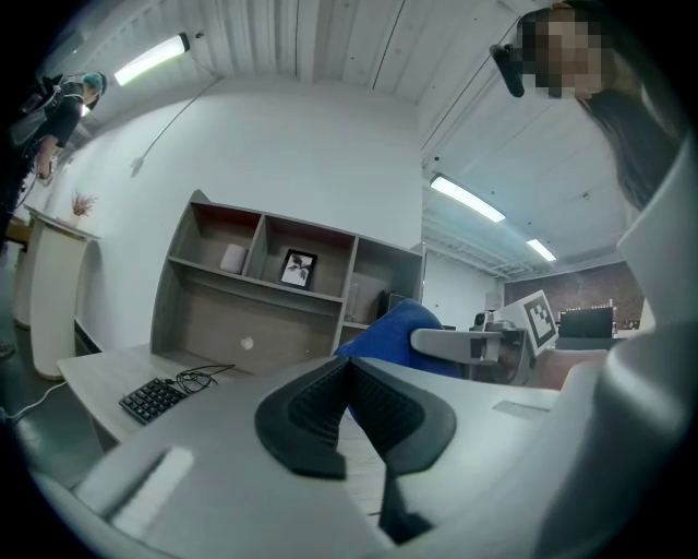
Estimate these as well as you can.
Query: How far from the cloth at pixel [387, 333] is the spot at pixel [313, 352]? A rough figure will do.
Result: About 48cm.
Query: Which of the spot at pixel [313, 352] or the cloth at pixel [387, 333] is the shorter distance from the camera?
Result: The cloth at pixel [387, 333].
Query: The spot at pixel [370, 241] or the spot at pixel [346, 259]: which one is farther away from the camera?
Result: The spot at pixel [346, 259].
